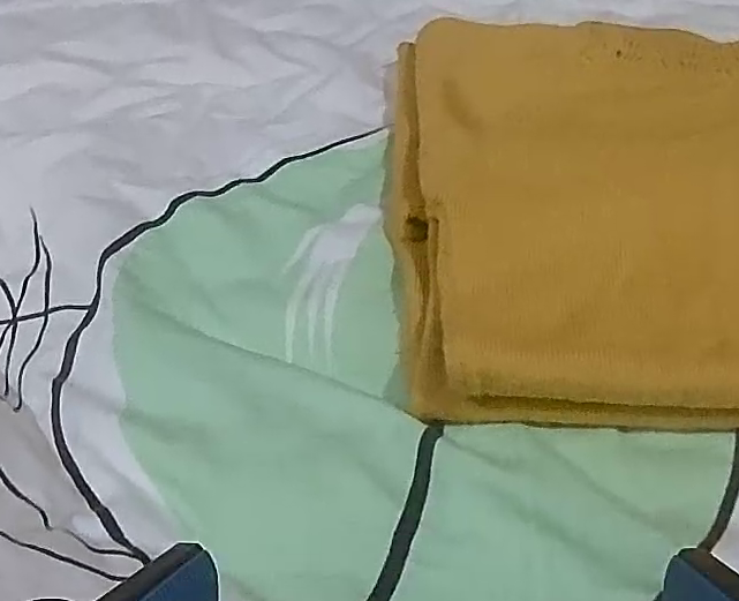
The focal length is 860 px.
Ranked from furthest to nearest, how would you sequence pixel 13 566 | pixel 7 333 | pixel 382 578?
pixel 7 333 > pixel 382 578 > pixel 13 566

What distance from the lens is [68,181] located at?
1.196 feet

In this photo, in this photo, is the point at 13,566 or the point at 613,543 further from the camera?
the point at 613,543

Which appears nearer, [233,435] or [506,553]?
[506,553]

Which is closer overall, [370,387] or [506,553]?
[506,553]

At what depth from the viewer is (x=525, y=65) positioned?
1.222 feet

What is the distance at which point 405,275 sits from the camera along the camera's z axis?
1.004 feet

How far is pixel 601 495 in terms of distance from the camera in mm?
238

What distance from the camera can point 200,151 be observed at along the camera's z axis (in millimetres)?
376

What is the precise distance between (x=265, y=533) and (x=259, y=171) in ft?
0.578

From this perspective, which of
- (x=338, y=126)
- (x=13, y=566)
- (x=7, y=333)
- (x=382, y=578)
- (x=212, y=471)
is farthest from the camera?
(x=338, y=126)

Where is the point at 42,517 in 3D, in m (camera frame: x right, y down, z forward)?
(-0.093, 0.059, 0.223)

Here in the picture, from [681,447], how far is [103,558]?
0.173 meters

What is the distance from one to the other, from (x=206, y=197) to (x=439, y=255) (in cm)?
11.2

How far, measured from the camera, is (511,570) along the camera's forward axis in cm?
22.3

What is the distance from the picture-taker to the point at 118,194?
35.3cm

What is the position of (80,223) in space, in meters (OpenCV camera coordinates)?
(-0.121, -0.033, 0.342)

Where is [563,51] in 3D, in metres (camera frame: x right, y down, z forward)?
(0.087, -0.116, 0.377)

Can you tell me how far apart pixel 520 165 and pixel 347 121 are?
0.330 ft

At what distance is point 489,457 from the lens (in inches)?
9.85

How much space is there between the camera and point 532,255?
287 mm

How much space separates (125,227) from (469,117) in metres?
0.147

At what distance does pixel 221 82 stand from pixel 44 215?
0.121m
